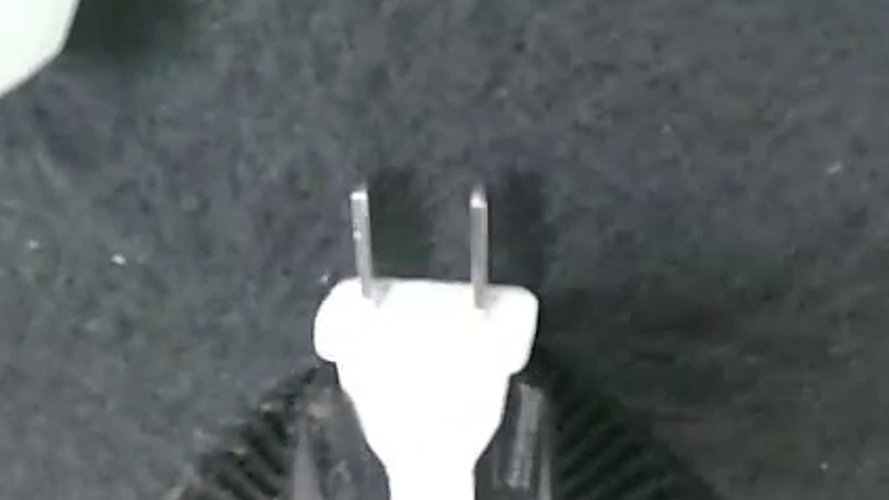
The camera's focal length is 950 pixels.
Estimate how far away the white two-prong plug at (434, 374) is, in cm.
11.5
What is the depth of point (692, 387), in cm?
11.9
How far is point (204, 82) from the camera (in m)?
0.104
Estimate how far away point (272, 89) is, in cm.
10.3
